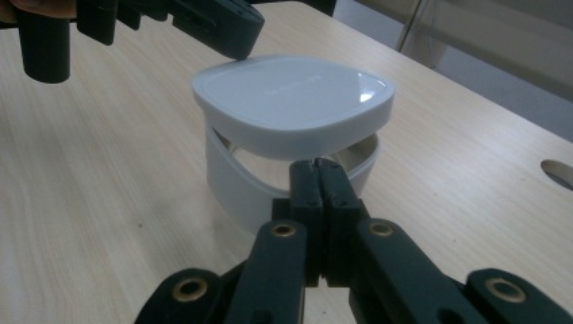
<question>Which of pixel [100, 272] and pixel [512, 165] is the camera farther from?
(a) pixel [100, 272]
(b) pixel [512, 165]</question>
<answer>b</answer>
<question>Tell me the distance between the camera and pixel [77, 41].
(a) 67.3 cm
(b) 126.2 cm
(c) 35.9 cm</question>
<answer>c</answer>
<question>Is pixel [487, 119] further away from the camera than pixel [425, 239]?
(a) Yes
(b) No</question>
<answer>a</answer>
<question>Depth comparison between pixel [191, 186] and pixel [246, 47]: which is farther?
(a) pixel [191, 186]
(b) pixel [246, 47]</question>
<answer>a</answer>
